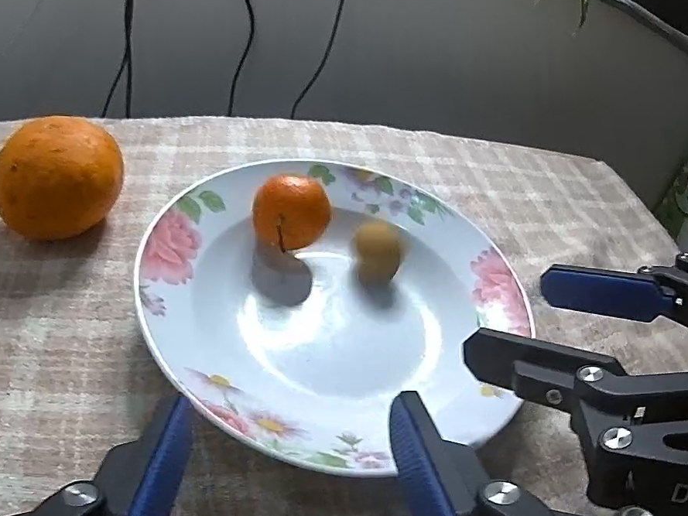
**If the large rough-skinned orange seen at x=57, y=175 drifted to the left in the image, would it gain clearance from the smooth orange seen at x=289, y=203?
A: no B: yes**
B

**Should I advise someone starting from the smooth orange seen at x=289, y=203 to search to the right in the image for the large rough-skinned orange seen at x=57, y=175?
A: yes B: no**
B

